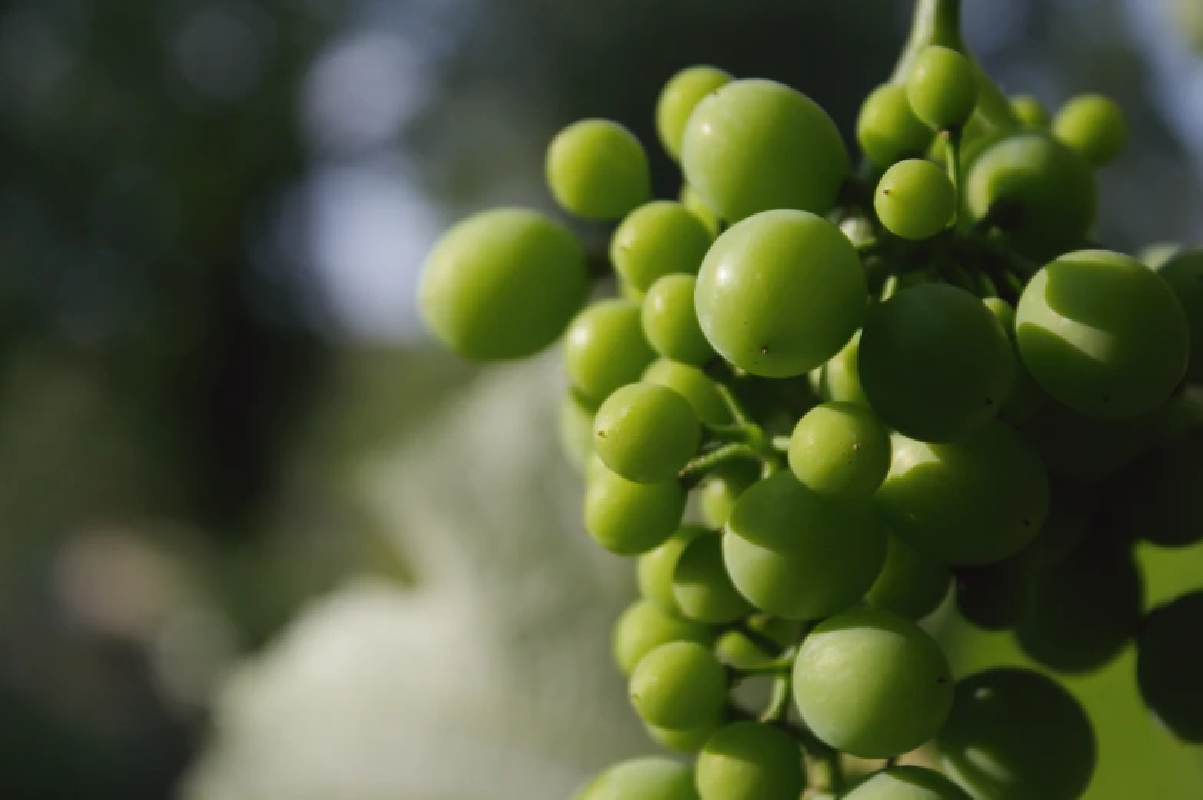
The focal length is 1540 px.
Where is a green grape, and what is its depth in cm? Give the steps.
Pixel: (1102, 333)
Endpoints: (1031, 280), (1174, 387)
Size in the image = sqrt((1174 - 1031)^2 + (387 - 280)^2) = 179 px
Physical size ≈ 1.2 cm
Depth = focal length * physical size / size in the image = 1540 * 1.2 / 179 = 10.3 cm
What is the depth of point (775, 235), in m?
0.105
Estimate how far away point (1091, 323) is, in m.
0.107
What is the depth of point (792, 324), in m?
0.105
